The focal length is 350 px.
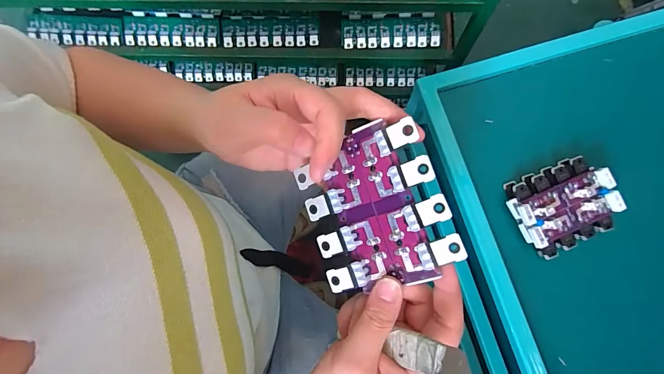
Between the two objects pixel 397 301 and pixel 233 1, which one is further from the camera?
pixel 233 1

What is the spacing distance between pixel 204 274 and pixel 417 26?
588 millimetres

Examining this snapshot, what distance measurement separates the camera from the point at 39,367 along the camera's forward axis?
0.17 m

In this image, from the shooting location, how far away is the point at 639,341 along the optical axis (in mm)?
905

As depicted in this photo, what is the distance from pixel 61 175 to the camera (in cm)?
19.7

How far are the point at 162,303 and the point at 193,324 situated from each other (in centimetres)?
2.6

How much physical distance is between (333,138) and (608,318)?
3.744 feet

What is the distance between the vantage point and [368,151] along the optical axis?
0.23 meters

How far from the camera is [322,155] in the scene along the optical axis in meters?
0.20

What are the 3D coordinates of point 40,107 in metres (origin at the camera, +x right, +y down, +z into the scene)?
(-0.170, -0.047, 0.205)

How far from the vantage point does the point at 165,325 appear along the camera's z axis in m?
0.21

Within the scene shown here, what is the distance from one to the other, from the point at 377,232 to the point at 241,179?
388mm

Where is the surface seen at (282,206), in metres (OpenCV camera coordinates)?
(-0.083, 0.033, 0.582)

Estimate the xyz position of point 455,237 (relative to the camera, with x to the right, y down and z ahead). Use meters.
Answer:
(0.072, 0.029, 0.205)

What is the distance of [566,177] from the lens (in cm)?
40.0

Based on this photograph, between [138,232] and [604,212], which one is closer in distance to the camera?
[138,232]

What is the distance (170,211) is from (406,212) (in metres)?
0.16

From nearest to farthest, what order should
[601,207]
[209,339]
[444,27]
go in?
[209,339]
[601,207]
[444,27]

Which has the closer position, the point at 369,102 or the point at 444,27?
the point at 369,102

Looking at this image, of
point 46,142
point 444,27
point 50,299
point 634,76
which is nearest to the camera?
point 50,299

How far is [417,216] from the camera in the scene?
0.21 metres

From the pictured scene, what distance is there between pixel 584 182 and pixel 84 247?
0.47 meters

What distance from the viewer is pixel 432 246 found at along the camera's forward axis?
0.685 feet
